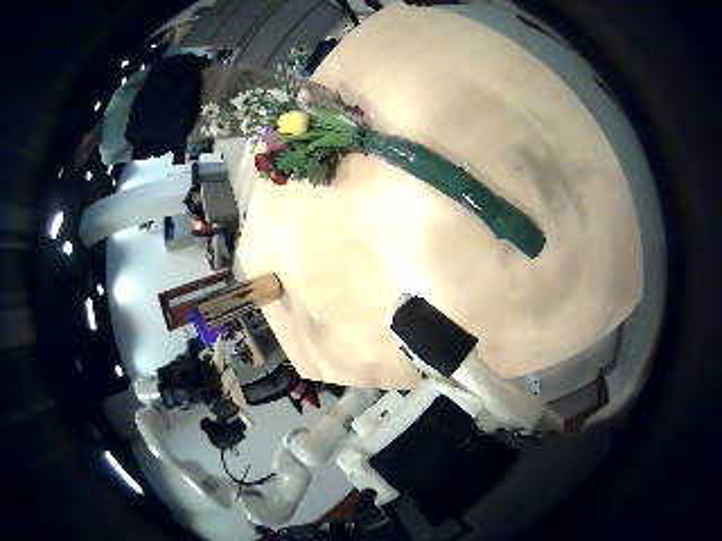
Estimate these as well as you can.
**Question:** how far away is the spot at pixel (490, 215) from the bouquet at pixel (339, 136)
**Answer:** Approx. 22.7 centimeters

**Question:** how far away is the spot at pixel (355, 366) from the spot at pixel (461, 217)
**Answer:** Approx. 46.1 centimeters

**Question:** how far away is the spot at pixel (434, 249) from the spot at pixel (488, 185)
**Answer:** Approx. 12.2 centimeters

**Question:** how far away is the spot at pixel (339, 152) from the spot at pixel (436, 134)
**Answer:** Approx. 19.0 centimeters

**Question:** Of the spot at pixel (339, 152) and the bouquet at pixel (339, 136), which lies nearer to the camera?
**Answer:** The bouquet at pixel (339, 136)

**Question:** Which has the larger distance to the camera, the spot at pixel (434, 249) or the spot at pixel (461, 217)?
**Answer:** The spot at pixel (434, 249)

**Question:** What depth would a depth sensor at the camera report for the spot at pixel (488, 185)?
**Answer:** Approx. 17.5 centimeters

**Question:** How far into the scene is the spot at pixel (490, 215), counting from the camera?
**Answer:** Approx. 15.9 centimeters

